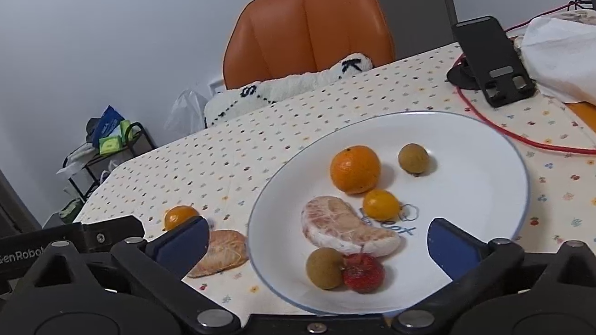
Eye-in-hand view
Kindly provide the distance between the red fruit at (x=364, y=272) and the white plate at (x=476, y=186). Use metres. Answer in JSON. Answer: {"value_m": 0.108}
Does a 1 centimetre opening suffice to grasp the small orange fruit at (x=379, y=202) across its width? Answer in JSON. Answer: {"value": false}
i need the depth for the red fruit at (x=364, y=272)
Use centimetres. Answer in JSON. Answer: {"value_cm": 19.6}
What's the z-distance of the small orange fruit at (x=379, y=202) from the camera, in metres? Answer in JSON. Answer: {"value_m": 0.245}
